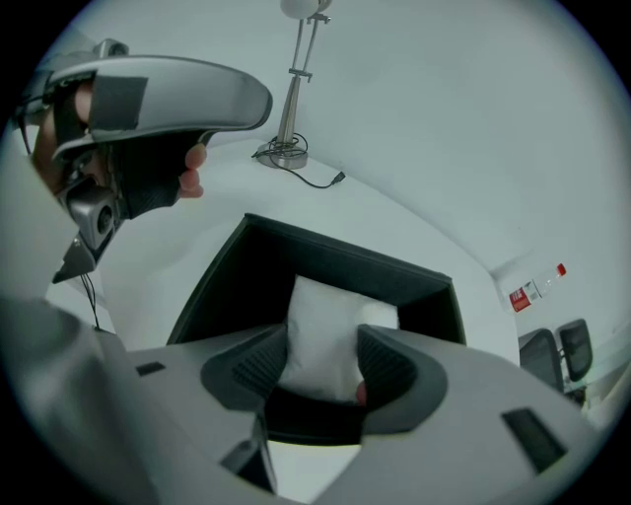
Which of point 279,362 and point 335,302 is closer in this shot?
point 279,362

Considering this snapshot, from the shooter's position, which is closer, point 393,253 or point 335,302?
point 335,302

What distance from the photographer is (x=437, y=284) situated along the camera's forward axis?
11.6cm

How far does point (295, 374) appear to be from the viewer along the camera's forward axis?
0.312ft

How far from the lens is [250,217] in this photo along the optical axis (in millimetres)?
108

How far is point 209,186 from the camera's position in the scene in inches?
10.50

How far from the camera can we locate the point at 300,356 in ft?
0.327

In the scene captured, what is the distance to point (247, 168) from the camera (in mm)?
343

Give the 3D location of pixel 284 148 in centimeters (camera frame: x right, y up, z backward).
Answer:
(-9.3, 28.6, -36.1)

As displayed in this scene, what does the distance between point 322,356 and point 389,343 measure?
0.180 feet

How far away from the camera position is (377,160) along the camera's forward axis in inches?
15.41

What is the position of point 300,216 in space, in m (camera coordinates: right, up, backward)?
(-0.033, 0.064, -0.272)

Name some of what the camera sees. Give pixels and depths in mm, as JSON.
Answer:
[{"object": "box", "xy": [326, 257], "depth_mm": 117}, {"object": "tissue pack", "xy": [326, 322], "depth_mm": 112}]

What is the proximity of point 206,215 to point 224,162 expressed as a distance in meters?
0.235

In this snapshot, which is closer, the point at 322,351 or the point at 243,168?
the point at 322,351

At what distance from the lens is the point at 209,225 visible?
0.213 metres

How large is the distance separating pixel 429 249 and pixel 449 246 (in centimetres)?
11.9

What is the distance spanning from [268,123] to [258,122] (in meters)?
0.670
